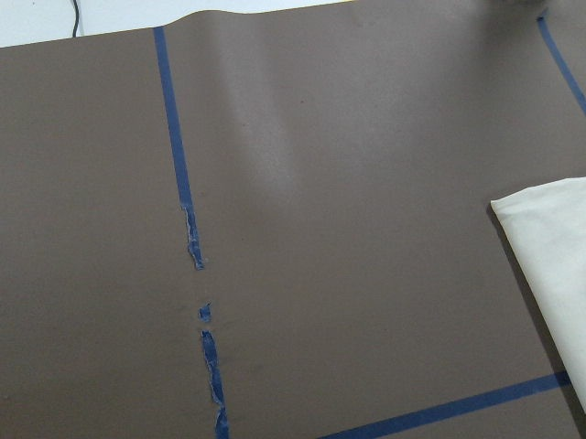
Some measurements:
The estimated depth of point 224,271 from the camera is 34.1 cm.
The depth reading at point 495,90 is 42.2 cm.
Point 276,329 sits 32.7 cm from the camera.
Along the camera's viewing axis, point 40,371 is 30.7 cm out.
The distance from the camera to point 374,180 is 37.8 cm.
